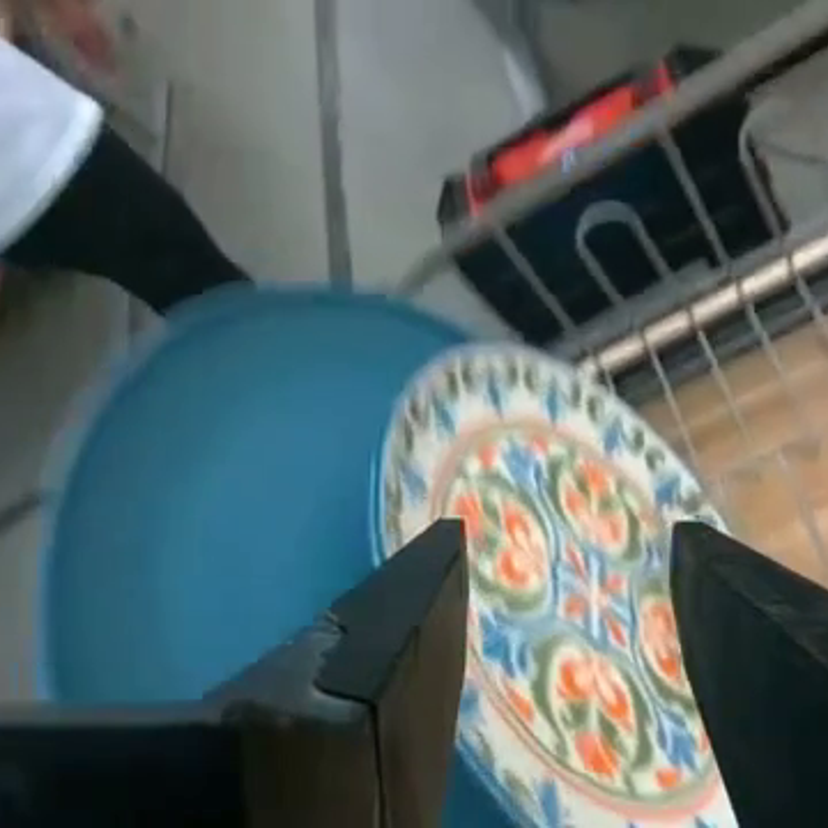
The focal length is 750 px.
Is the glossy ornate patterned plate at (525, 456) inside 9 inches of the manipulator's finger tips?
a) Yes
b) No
a) Yes
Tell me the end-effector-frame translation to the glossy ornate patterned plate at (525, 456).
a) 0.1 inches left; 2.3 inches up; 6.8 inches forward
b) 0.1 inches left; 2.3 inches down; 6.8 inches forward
b) 0.1 inches left; 2.3 inches down; 6.8 inches forward
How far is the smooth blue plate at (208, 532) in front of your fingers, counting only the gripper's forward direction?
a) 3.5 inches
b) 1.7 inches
a) 3.5 inches
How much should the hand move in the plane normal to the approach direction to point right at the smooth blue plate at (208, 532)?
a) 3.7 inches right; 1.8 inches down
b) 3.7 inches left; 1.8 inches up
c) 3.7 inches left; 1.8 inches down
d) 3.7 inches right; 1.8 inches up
c) 3.7 inches left; 1.8 inches down
